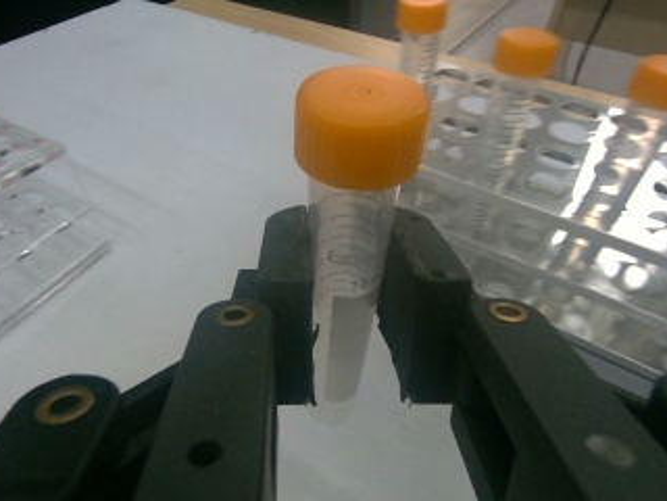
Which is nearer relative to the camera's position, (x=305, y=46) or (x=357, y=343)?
(x=357, y=343)

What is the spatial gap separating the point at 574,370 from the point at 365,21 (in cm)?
176.6

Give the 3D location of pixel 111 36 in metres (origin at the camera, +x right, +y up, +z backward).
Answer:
(-0.238, 0.229, -0.472)

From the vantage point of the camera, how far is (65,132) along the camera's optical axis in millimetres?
343

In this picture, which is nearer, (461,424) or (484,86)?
(461,424)

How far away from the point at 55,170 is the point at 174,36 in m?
0.24

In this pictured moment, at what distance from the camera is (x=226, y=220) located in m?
0.28

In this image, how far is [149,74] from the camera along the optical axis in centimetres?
41.4

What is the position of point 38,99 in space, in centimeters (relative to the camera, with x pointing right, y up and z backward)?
(-25.5, 13.1, -37.8)

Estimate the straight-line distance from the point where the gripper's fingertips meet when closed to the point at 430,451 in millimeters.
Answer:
112

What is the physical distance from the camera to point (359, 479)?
17.8 centimetres

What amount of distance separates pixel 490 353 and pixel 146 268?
22.4 centimetres

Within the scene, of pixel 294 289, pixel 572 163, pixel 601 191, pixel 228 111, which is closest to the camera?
pixel 294 289

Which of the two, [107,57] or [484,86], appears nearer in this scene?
[484,86]

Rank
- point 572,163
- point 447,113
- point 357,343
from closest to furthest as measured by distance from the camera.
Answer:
1. point 357,343
2. point 572,163
3. point 447,113

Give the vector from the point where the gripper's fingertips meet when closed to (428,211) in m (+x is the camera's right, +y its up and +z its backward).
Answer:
(0.042, 0.025, -0.106)

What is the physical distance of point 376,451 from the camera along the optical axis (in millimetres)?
186

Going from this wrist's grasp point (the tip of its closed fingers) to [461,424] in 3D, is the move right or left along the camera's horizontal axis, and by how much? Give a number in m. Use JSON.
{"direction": "right", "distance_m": 0.018}

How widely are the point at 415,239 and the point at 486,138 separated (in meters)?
0.12

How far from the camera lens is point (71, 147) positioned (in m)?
0.33

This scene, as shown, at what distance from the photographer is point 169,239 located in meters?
0.27

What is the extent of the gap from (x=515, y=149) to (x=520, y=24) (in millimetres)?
2630

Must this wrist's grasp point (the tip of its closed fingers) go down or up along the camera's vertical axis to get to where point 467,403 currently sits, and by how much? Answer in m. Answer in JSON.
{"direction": "down", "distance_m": 0.019}

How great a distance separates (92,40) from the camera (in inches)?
18.22

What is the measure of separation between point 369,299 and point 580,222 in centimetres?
12.8

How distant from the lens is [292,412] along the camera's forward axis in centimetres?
19.6

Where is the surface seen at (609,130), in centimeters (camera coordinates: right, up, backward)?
(13.2, 5.8, -22.3)
